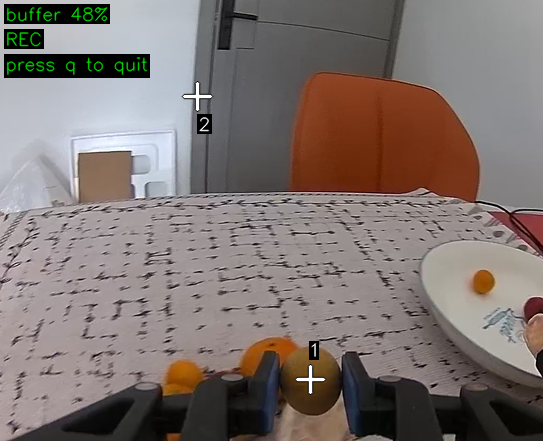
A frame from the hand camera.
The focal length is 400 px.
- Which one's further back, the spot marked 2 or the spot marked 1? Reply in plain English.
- Measured from the camera, the farther of the spot marked 2 and the spot marked 1 is the spot marked 2.
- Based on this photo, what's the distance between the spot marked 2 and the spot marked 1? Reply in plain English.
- The spot marked 1 lies at a distance from the spot marked 2 of about 1614 millimetres.
